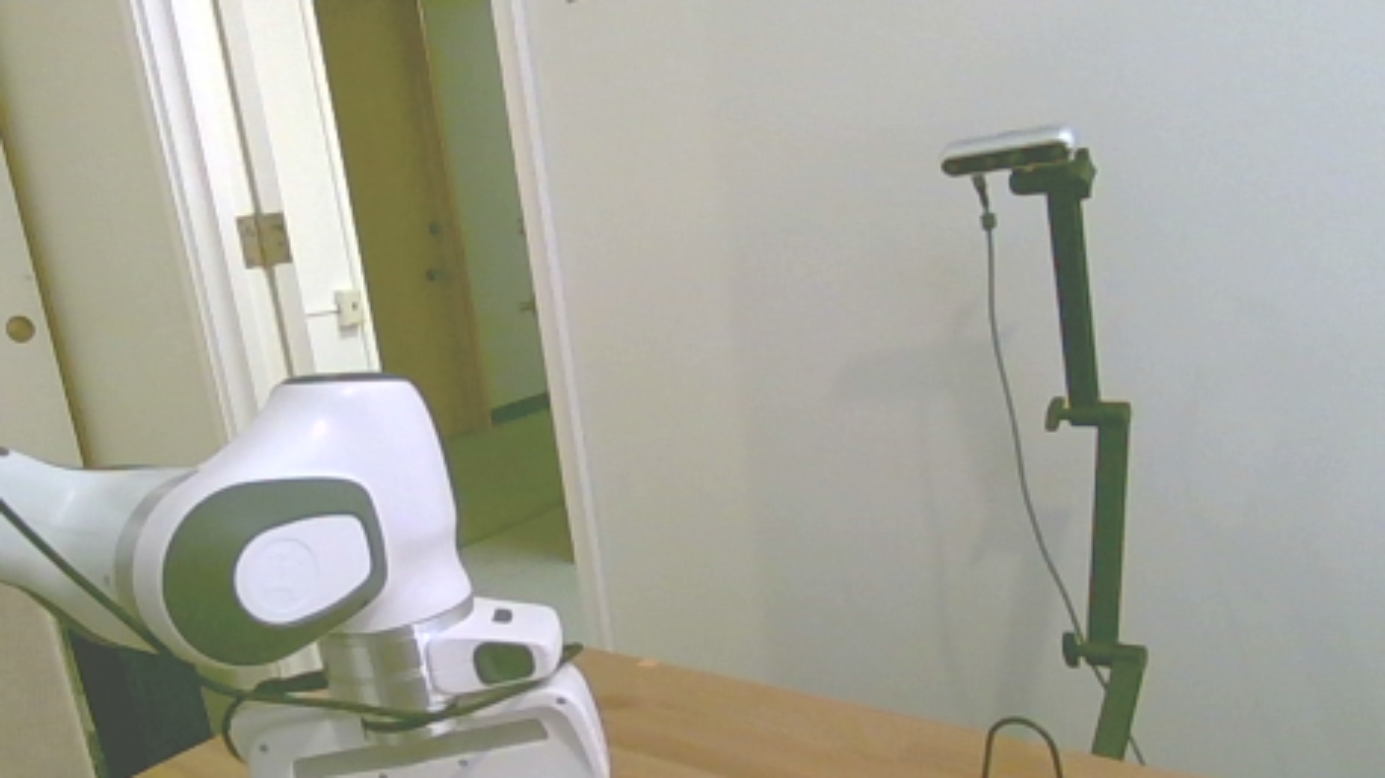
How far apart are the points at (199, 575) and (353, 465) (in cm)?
9.5
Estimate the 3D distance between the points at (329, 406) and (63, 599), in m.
0.166
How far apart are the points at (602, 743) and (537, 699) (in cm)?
4.5
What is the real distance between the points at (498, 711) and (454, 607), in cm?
6.3
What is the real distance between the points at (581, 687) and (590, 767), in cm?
4.6
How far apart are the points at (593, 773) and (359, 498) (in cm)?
20.4
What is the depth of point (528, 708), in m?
0.636
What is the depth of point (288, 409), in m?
0.574
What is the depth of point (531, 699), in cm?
62.7
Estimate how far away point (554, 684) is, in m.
0.626
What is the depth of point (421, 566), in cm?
60.4
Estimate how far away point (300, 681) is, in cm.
64.2
